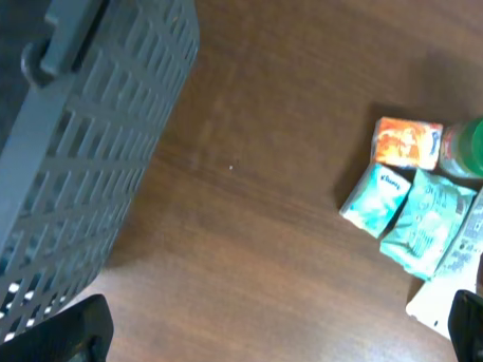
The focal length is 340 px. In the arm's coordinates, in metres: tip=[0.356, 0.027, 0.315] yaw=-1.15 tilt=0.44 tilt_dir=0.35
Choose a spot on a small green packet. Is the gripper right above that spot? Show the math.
Small green packet: pixel (416, 242)
Where the gripper would land: (274, 215)
Error right in the picture ≈ 0.160 m
Error up in the picture ≈ -0.027 m
Picture right, in the arm's axes = (cos(yaw), sin(yaw)) = (cos(-1.15), sin(-1.15)) = (0.408, -0.913)
Picture up, in the arm's axes = (-sin(yaw), cos(yaw)) = (0.913, 0.408)
Move = error right × picture right + error up × picture up = 0.160 × (0.408, -0.913) + (-0.027) × (0.913, 0.408) = (0.041, -0.157) m
Target = tip + move = (0.356, 0.027) + (0.041, -0.157) = (0.397, -0.130) m
Distance to move = √(0.041² + (-0.157)²) = 0.162 m
Lined up (within 0.02 m)? 0.162 ≥ 0.02, so no
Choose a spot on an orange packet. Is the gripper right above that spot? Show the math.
Orange packet: pixel (405, 147)
Where the gripper would land: (274, 215)
Error right in the picture ≈ 0.150 m
Error up in the picture ≈ 0.082 m
Picture right, in the arm's axes = (cos(yaw), sin(yaw)) = (cos(-1.15), sin(-1.15)) = (0.408, -0.913)
Picture up, in the arm's axes = (-sin(yaw), cos(yaw)) = (0.913, 0.408)
Move = error right × picture right + error up × picture up = 0.150 × (0.408, -0.913) + 0.082 × (0.913, 0.408) = (0.136, -0.103) m
Target = tip + move = (0.356, 0.027) + (0.136, -0.103) = (0.492, -0.076) m
Distance to move = √(0.136² + (-0.103)²) = 0.171 m
Lined up (within 0.02 m)? 0.171 ≥ 0.02, so no
